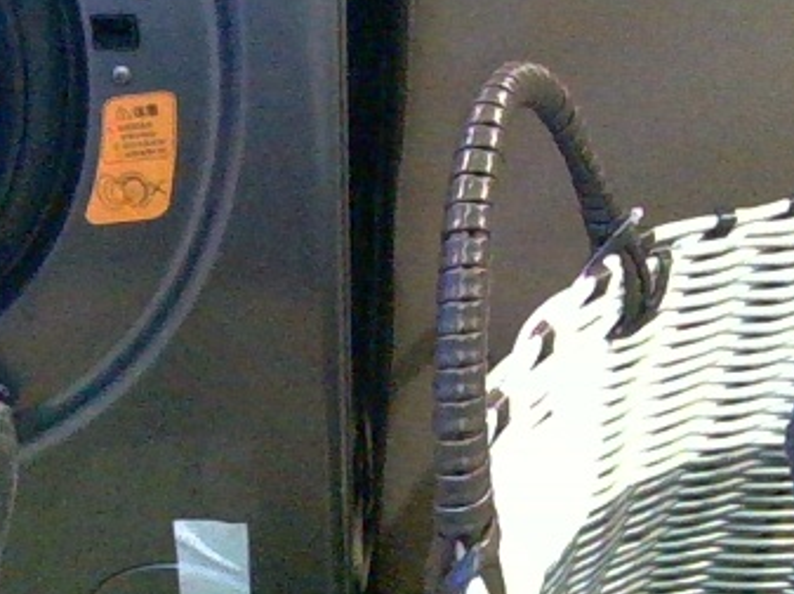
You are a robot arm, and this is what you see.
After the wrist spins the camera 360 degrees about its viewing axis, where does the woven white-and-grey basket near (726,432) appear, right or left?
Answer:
Right
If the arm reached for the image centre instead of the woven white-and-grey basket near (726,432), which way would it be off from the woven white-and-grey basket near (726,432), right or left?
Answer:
Left
